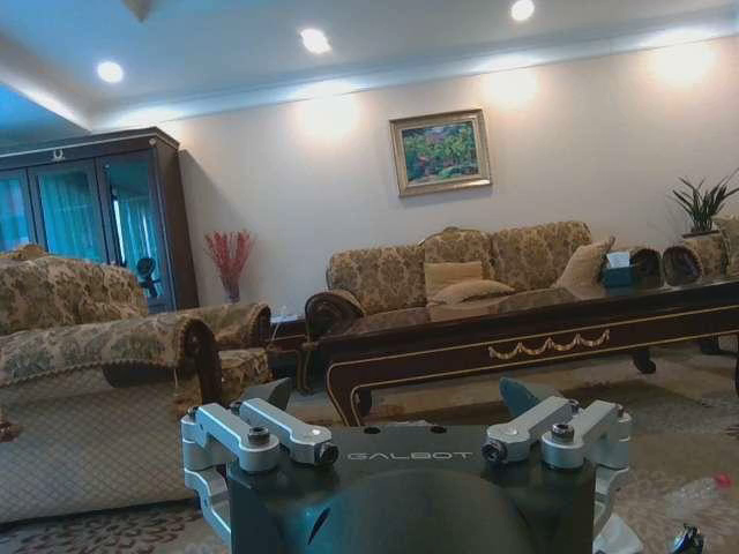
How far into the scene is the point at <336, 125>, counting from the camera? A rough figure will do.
approx. 13ft
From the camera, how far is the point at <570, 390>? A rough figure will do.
approx. 8ft
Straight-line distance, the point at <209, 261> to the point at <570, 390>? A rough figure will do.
approx. 10ft
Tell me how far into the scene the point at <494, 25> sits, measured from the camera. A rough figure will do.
approx. 12ft
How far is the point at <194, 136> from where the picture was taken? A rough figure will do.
approx. 13ft
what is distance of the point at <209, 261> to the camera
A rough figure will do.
approx. 13ft
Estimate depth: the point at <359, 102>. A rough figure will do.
approx. 13ft
